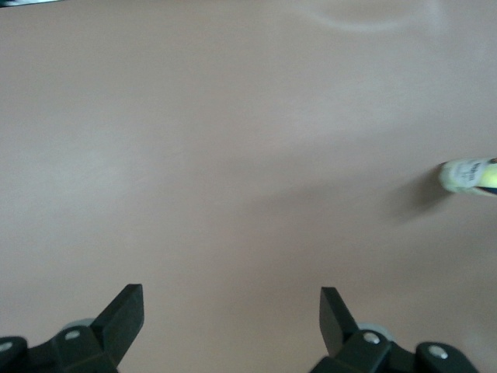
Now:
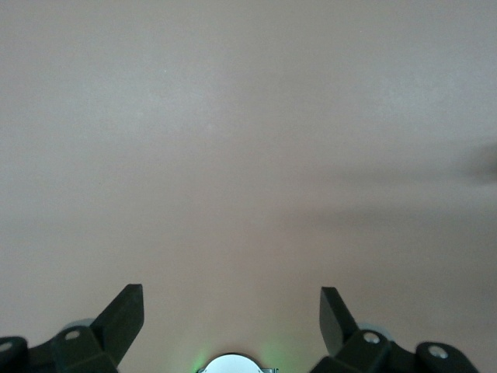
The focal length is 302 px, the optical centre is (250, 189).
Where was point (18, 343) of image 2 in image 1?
on the gripper
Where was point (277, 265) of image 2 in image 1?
[239, 360]
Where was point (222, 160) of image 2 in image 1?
[151, 270]
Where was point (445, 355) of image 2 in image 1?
on the gripper
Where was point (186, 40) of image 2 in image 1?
[80, 156]
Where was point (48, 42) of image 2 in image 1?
out of view
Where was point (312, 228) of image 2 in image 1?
[264, 310]
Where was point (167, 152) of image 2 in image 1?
[86, 279]
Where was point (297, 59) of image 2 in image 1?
[205, 150]
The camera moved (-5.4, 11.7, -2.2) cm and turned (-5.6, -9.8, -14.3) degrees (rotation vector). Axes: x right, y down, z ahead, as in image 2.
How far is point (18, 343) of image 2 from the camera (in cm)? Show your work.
In image 1: it moves with the camera, so can't triangulate
Depth by eye ≈ 9.8 cm
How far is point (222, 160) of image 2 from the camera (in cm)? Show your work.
In image 1: (151, 270)
Lens distortion: small
Without the rotation = (151, 270) rotated by (5.6, 9.8, 14.3) degrees = (194, 218)
Disparity in y = 218 - 160 = 58 px
Pixels from centre = 218 - 189 = 29 px
Depth = (focal length × move down - pixels from centre × move ahead) / disparity = (302 × 11.7 - 29 × (-2.2)) / 58 = (3533.4 - (-63.8)) / 58 = 3597.2 / 58 = 62.0 cm
